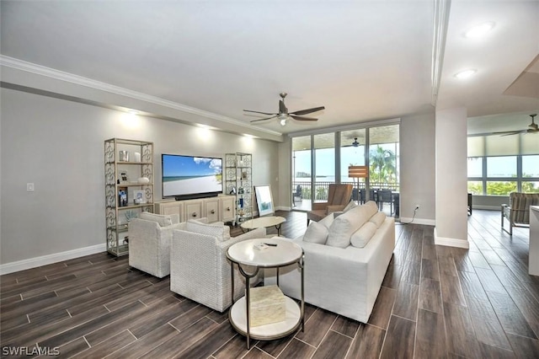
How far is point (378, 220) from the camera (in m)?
3.109
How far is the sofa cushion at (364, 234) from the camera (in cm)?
227.0
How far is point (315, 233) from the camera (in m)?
2.395
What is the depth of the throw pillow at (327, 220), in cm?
279.7
